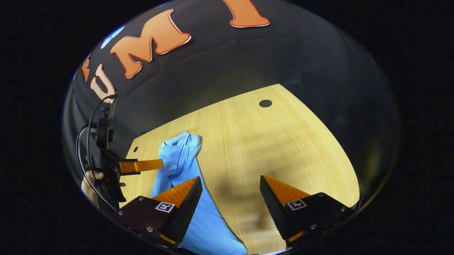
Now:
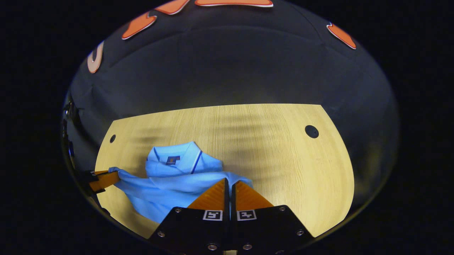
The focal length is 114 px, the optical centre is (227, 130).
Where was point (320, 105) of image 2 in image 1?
[278, 84]
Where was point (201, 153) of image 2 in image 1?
[189, 135]
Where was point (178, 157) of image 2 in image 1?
[177, 141]
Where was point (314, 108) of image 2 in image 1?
[271, 87]
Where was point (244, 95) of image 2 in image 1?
[211, 97]
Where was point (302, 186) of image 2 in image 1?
[256, 139]
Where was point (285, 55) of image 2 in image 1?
[217, 63]
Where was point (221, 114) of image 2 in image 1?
[202, 113]
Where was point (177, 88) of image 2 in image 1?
[171, 104]
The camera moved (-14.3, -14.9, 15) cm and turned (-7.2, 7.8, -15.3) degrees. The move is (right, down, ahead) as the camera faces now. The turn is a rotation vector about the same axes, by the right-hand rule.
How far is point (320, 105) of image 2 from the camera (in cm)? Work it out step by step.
Same point in image 1: (278, 84)
Lens distortion: too large to triangulate
Depth ≈ 38.6 cm
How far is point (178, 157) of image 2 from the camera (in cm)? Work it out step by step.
Same point in image 1: (177, 141)
Lens distortion: too large to triangulate
Depth ≈ 28.1 cm
